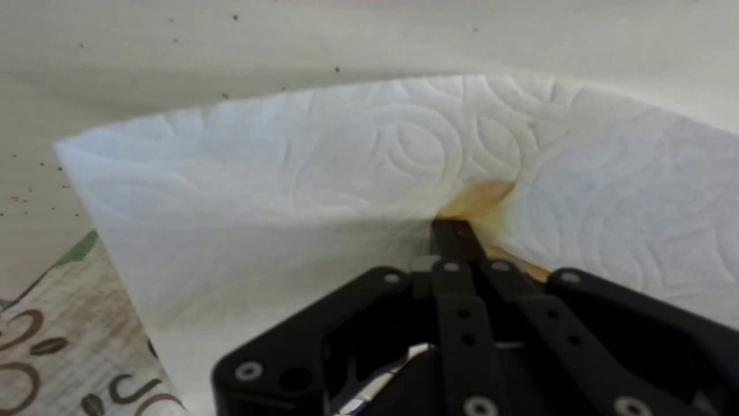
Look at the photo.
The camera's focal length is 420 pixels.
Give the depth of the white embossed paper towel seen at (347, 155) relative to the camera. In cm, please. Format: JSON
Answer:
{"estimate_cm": 13.9}
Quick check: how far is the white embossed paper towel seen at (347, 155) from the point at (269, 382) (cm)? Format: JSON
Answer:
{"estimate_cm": 7.7}
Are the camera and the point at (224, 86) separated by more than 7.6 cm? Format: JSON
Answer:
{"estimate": true}
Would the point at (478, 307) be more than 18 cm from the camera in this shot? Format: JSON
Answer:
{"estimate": false}
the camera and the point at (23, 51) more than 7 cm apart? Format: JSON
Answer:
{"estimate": true}
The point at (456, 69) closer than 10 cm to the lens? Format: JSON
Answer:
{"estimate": false}
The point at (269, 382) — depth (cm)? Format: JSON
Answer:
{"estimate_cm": 8.3}
